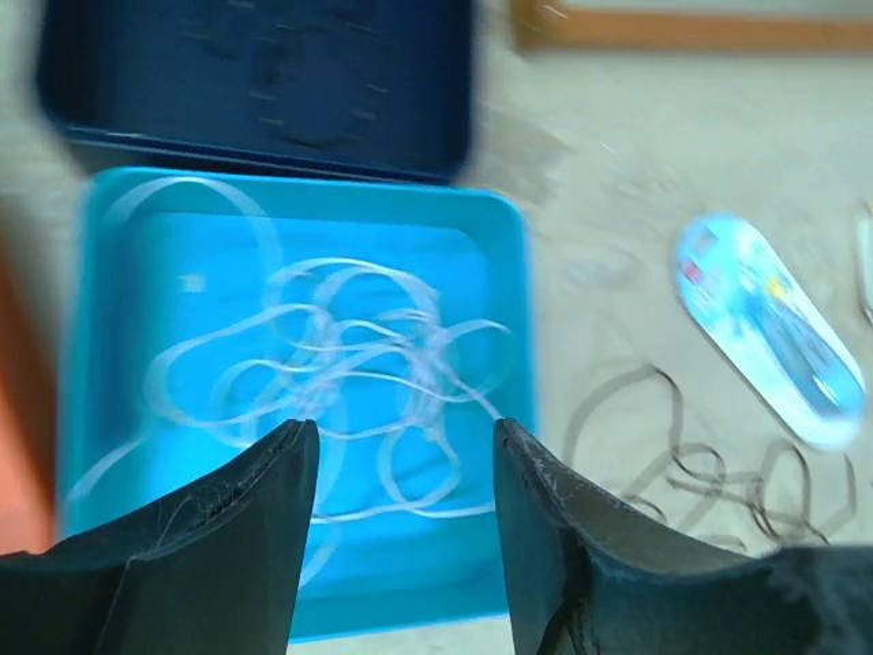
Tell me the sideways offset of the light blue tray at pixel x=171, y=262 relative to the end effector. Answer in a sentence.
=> The lateral offset of the light blue tray at pixel x=171, y=262 from the gripper fingertips is 11.6 cm to the left.
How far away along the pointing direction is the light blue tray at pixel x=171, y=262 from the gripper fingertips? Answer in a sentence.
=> Along the gripper's pointing direction, the light blue tray at pixel x=171, y=262 lies ahead of the fingertips by 12.9 cm.
